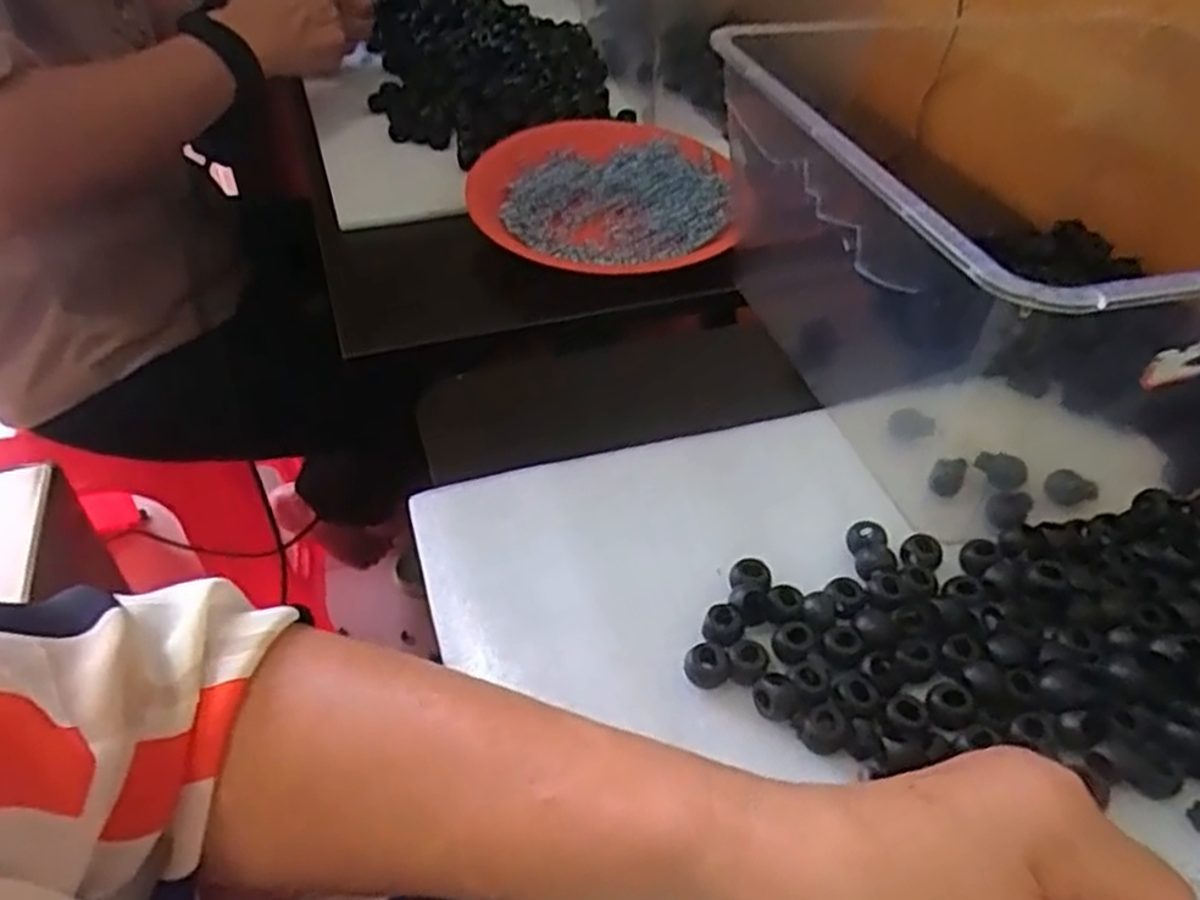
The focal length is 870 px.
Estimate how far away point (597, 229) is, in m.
0.590
